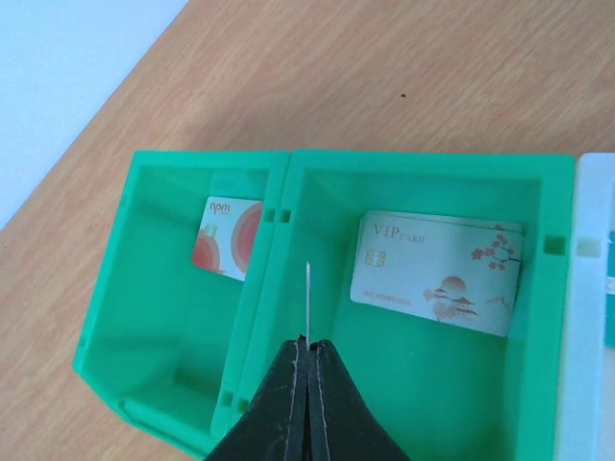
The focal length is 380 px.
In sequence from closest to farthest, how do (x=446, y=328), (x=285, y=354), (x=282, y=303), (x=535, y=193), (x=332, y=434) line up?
(x=332, y=434) < (x=285, y=354) < (x=535, y=193) < (x=282, y=303) < (x=446, y=328)

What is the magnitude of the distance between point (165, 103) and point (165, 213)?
163mm

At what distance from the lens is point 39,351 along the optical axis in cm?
36.3

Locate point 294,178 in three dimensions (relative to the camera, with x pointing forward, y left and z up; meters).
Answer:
(0.184, 0.005, 0.024)

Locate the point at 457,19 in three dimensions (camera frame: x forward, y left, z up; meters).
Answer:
(0.256, -0.105, 0.143)

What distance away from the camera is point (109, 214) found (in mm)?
367

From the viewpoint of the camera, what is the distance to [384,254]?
0.221 meters

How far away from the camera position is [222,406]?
17.0 cm

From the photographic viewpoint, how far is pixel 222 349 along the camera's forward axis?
0.269 m

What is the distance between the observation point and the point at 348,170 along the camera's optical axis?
17.5cm

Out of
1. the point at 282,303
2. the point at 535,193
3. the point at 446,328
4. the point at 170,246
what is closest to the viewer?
the point at 535,193

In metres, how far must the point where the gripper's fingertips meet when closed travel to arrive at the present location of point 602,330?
0.100

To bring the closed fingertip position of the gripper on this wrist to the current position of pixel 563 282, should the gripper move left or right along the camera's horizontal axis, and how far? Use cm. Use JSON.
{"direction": "right", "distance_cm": 8.9}

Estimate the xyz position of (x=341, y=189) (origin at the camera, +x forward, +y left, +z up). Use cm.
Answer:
(20.2, -2.0, 2.0)

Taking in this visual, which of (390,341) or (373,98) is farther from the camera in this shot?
(373,98)

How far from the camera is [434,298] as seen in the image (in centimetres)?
20.5

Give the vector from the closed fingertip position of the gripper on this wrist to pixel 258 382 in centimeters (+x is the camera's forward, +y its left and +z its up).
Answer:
(6.9, 2.1, -3.4)

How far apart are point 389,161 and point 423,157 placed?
0.014 metres

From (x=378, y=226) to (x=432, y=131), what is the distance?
75 mm

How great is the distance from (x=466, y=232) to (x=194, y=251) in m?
0.188

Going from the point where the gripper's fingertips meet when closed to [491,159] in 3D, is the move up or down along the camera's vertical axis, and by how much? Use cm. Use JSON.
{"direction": "up", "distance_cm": 6.1}

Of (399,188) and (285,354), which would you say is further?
(399,188)

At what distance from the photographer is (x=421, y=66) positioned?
259 mm

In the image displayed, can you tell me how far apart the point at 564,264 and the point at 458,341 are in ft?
0.285

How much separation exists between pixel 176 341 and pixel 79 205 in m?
0.212

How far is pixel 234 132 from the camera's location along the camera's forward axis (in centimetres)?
32.0

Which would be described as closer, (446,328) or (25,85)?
(446,328)
